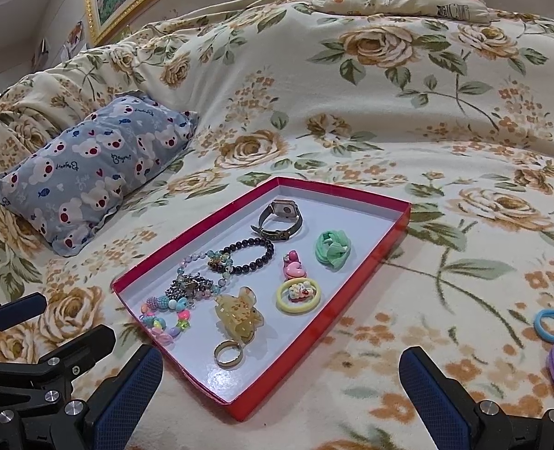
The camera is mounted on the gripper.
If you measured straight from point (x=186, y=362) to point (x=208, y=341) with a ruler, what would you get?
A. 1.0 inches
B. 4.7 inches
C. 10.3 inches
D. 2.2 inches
A

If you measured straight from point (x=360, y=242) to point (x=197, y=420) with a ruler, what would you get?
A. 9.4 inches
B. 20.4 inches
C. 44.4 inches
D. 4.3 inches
A

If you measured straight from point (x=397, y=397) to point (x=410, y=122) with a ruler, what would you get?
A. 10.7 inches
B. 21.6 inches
B

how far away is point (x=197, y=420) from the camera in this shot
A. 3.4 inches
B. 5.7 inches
B

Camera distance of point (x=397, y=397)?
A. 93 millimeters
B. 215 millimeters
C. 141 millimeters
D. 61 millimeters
C

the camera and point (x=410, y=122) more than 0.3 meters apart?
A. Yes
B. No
A

